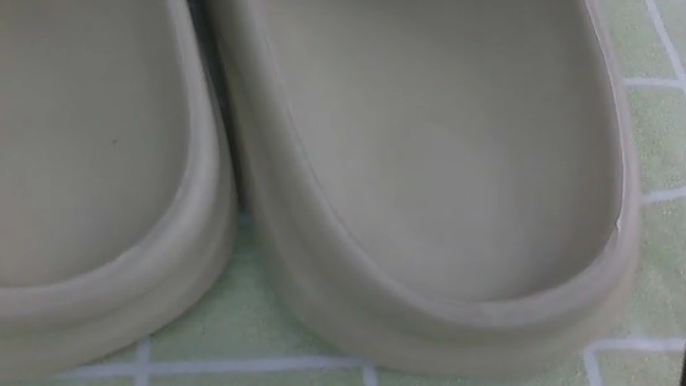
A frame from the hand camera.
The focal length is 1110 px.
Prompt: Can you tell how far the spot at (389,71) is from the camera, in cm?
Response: 26.8 centimetres.

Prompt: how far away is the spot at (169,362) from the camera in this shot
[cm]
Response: 23.4 centimetres.

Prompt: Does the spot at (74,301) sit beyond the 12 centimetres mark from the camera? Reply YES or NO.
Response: YES.

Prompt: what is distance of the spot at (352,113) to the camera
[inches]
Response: 10.1 inches.

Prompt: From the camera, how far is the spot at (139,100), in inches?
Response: 9.8 inches.

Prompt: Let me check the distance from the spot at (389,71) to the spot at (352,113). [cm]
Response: 1.8 centimetres.

